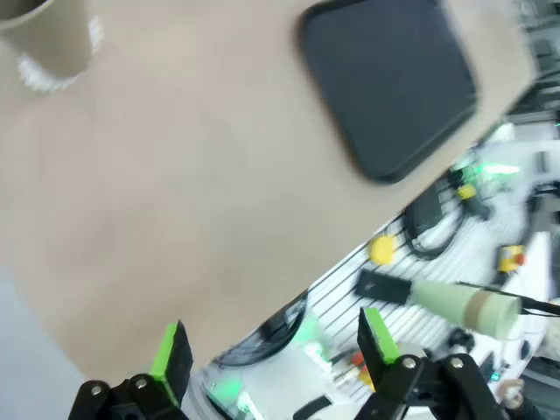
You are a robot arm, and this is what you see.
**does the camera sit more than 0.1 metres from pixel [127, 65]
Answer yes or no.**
yes

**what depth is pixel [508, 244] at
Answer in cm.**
Looks like 87.4 centimetres.

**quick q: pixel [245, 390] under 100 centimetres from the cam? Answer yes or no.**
yes

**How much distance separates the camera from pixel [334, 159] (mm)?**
Pixel [334, 159] sits about 390 millimetres away.

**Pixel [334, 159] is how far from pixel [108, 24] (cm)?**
~31.7 centimetres

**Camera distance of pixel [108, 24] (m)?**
Pixel [108, 24] sits about 0.267 metres away.

